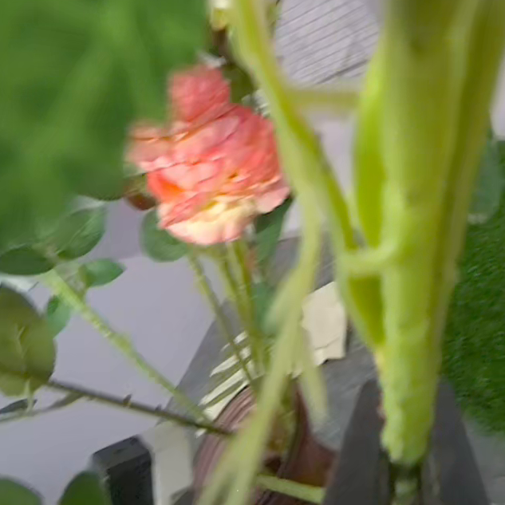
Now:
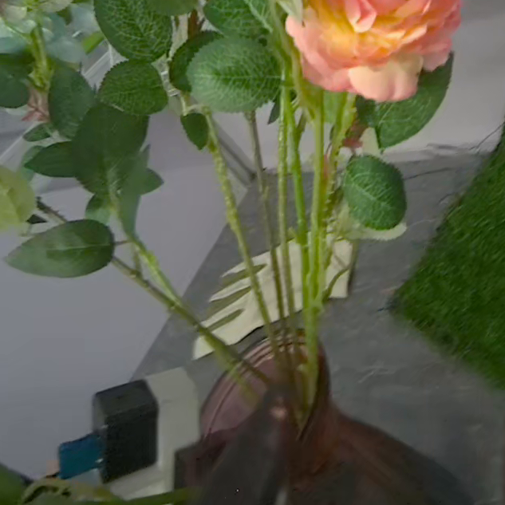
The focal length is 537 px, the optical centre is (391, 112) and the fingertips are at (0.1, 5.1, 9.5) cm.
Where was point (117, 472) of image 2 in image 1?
out of view
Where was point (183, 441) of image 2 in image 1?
[177, 486]
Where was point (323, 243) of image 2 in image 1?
[308, 313]
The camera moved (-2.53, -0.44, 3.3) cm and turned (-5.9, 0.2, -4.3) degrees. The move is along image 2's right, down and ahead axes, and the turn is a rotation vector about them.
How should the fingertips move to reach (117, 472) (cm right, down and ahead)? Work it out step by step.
Same point in image 1: out of view, so can't triangulate
Depth by eye ≈ 25.6 cm
Right of the camera ≈ -13.1 cm
Down from the camera ≈ 16.0 cm
From the fingertips = (right, down, depth) - fingertips = (-13.1, 16.0, 25.6) - (0.1, 5.1, 9.5) = (-13.2, 10.9, 16.1) cm
Would closing now pinch that exact spot? no
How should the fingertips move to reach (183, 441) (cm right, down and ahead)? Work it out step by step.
Same point in image 1: (177, 486)
Lens distortion: small, but non-square pixels can throw off triangulation
Depth by eye ≈ 27.3 cm
Right of the camera ≈ -10.6 cm
Down from the camera ≈ 15.6 cm
From the fingertips = (right, down, depth) - fingertips = (-10.6, 15.6, 27.3) - (0.1, 5.1, 9.5) = (-10.7, 10.5, 17.8) cm
Would closing now pinch that exact spot? no
